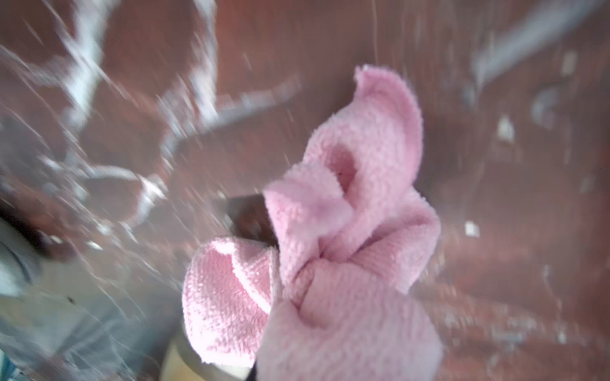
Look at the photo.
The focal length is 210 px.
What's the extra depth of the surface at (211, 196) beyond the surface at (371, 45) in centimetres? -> Around 5cm, I think.
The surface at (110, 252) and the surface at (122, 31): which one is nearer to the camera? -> It looks like the surface at (122, 31) is nearer.
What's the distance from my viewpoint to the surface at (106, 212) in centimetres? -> I'd say 16cm.
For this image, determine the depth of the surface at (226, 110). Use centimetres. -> Estimated at 11cm.
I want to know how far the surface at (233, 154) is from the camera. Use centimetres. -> It's roughly 11cm from the lens.
